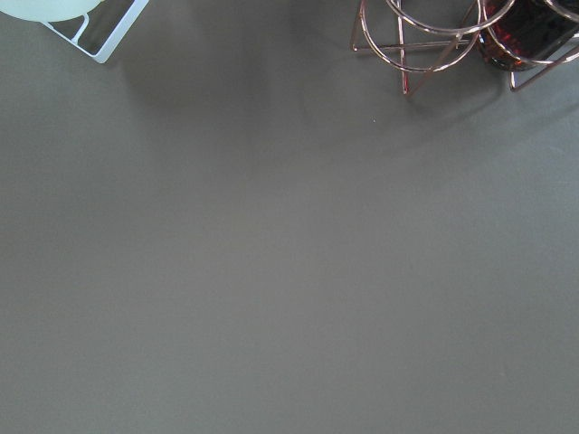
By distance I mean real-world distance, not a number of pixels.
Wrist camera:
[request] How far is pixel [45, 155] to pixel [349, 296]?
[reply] ~29.0 cm
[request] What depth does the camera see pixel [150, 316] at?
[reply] ~35.9 cm
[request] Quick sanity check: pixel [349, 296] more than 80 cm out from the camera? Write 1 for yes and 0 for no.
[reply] 0
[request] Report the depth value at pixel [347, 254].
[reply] ~35.5 cm
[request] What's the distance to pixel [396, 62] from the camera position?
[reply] ~35.7 cm
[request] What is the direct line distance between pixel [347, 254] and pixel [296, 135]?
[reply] ~11.1 cm
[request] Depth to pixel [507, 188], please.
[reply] ~35.2 cm
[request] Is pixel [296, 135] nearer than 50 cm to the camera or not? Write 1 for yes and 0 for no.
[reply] 1
